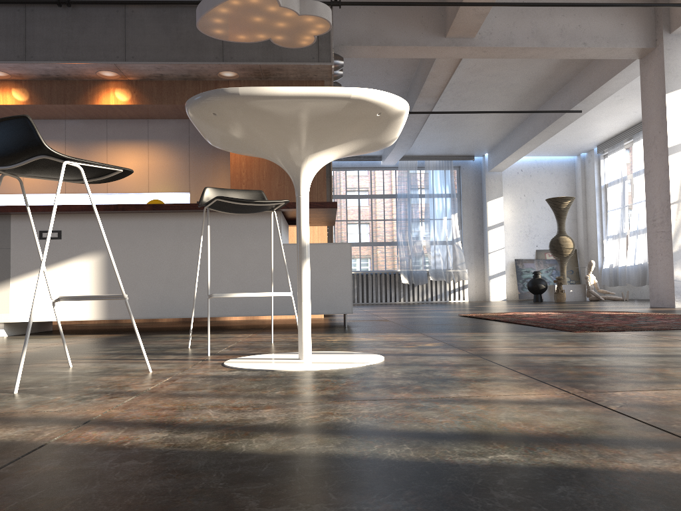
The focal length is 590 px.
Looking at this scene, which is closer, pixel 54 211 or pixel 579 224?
pixel 54 211

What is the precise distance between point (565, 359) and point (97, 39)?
595cm

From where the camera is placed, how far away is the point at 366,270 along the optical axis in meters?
16.0

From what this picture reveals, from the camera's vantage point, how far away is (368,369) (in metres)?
1.99

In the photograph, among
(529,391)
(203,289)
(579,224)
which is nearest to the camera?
(529,391)

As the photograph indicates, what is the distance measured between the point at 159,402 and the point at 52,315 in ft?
11.4

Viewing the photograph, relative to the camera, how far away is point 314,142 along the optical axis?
86.2 inches

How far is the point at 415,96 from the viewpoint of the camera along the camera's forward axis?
391 inches

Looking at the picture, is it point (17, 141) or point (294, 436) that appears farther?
point (17, 141)

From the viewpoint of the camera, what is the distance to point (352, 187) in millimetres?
16066

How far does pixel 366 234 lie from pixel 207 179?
909 centimetres

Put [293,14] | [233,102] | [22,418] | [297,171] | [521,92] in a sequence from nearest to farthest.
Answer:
[22,418] < [233,102] < [297,171] < [293,14] < [521,92]

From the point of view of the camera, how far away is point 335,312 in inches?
179

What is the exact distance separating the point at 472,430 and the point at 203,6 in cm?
490

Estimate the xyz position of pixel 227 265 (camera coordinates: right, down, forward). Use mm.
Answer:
(-1053, -25, 4499)

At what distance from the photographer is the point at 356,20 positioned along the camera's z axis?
24.2 ft

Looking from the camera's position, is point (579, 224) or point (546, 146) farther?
point (579, 224)

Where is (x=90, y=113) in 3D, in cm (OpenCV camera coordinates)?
(-321, -181, 687)

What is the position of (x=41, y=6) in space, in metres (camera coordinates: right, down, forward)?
(-3.35, -2.71, 6.09)

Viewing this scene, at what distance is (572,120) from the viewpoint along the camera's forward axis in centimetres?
1117

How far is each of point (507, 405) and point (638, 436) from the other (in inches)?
13.4

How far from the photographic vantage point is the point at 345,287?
179 inches

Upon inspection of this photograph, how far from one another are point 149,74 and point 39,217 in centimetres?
267
